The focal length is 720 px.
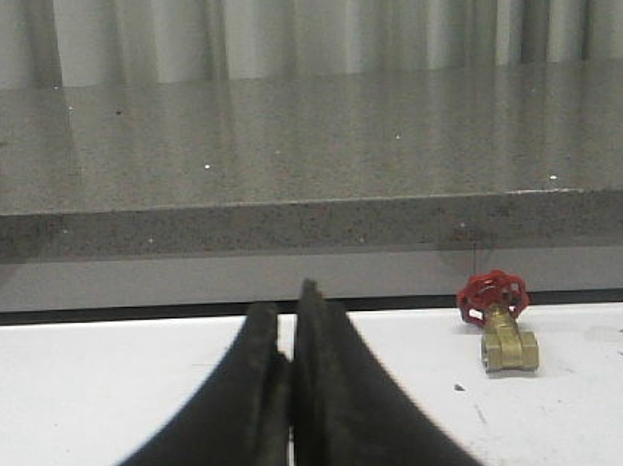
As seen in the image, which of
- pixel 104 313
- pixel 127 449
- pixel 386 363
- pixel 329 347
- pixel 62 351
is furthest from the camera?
pixel 104 313

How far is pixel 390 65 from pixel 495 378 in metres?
0.82

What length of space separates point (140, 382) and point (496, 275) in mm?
262

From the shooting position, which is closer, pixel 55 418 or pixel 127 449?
pixel 127 449

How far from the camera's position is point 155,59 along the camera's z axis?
118.2cm

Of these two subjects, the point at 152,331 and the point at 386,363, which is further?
the point at 152,331

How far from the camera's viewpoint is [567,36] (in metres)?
1.16

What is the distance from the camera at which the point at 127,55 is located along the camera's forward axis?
47.23 inches

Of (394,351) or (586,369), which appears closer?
(586,369)

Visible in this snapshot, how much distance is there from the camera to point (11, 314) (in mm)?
611

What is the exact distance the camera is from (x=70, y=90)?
1.18 meters

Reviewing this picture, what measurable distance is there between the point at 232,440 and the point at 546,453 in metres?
0.38

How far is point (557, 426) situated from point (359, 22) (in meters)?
0.84

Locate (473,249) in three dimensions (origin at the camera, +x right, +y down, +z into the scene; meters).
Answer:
(0.129, 0.013, 0.581)

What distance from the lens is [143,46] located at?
1.18 metres

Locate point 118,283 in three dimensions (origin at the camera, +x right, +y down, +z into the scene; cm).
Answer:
(-15.9, 4.2, 60.0)

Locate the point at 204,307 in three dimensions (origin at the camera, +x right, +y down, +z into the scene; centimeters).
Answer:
(-9.0, 6.2, 61.0)

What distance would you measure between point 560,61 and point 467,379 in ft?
2.73

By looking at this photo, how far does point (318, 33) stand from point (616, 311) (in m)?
0.78

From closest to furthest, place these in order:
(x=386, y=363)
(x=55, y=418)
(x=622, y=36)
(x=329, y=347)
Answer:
(x=329, y=347), (x=55, y=418), (x=386, y=363), (x=622, y=36)

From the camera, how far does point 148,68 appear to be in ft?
3.92

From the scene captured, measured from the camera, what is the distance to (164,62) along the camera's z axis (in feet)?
3.86

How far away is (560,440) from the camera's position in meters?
0.43
